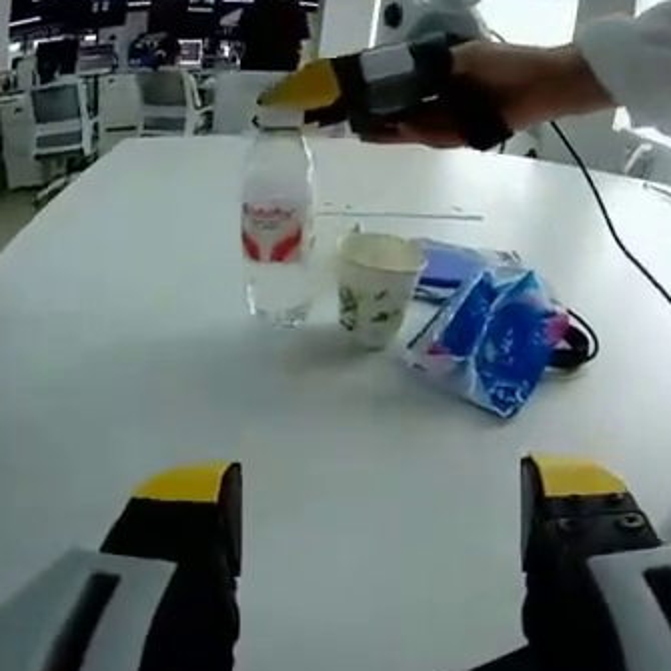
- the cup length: 0.096 metres
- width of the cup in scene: 0.059 metres
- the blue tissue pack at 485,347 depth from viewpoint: 0.332 metres
